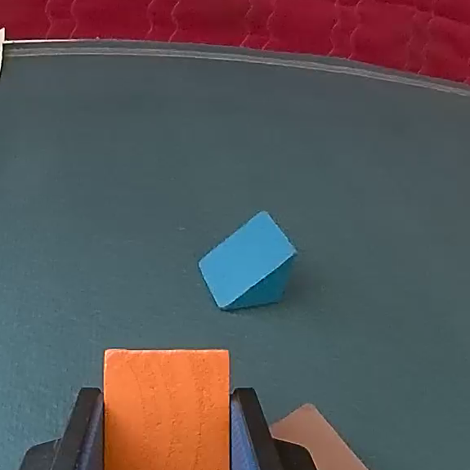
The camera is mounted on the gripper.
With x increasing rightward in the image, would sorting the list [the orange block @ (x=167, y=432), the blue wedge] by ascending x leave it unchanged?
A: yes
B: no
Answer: A: yes
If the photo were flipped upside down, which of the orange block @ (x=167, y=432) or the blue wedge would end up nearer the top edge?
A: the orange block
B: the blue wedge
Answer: A: the orange block
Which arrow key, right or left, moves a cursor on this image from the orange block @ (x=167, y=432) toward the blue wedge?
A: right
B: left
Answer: A: right
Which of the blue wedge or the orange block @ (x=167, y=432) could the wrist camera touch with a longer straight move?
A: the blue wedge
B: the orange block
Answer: A: the blue wedge
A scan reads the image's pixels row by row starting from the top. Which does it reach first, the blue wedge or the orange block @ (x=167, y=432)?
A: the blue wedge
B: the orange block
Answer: A: the blue wedge
